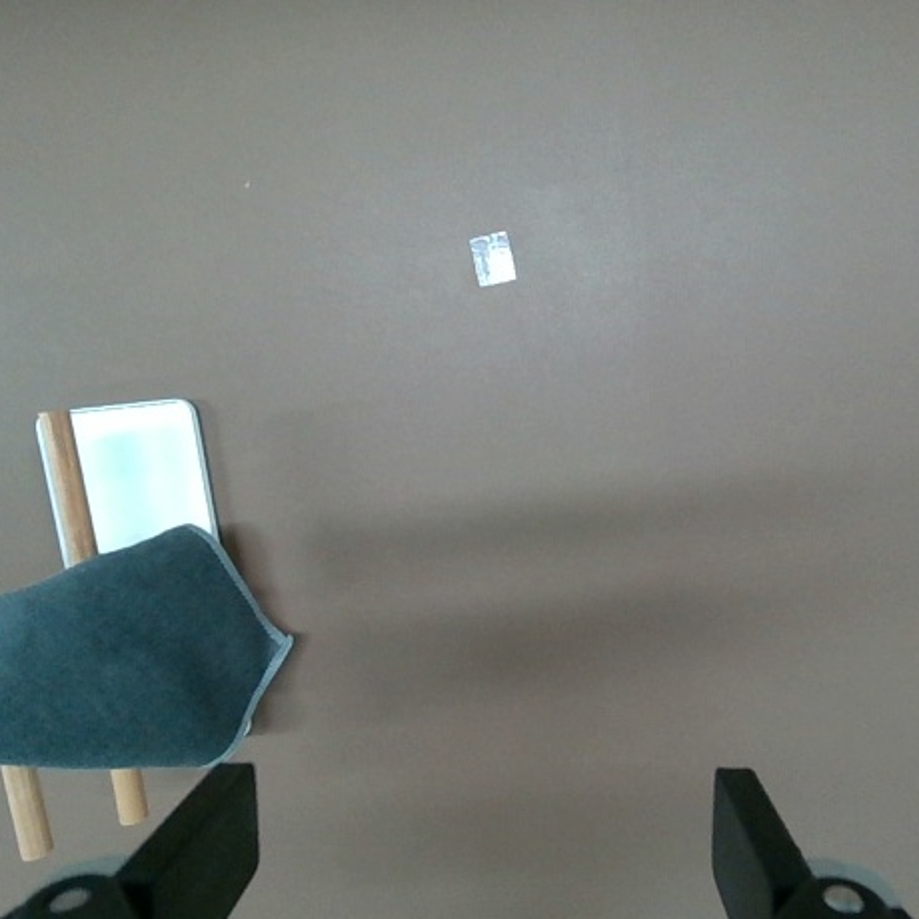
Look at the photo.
In the image, to move the floppy dark grey fabric cloth at pixel column 138, row 658 to the small white sticker, is the direction down or up? Format: JSON
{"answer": "up"}

Quick check: is the end effector to the left of the floppy dark grey fabric cloth at pixel column 138, row 658? Format: JSON
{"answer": false}

When the floppy dark grey fabric cloth at pixel column 138, row 658 is moved to the small white sticker, does it go right or left in the photo? Format: JSON
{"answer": "right"}

